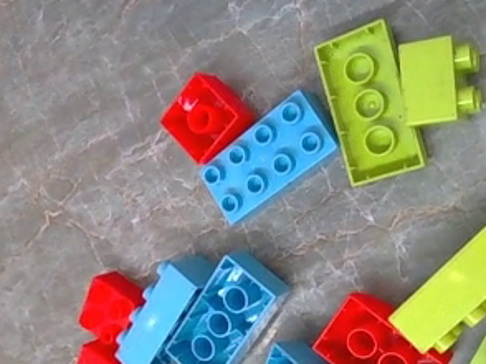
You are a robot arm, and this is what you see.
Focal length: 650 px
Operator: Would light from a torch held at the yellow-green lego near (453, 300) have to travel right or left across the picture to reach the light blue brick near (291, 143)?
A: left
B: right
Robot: A
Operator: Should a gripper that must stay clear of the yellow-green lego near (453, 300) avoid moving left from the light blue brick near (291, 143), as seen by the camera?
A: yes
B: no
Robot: B
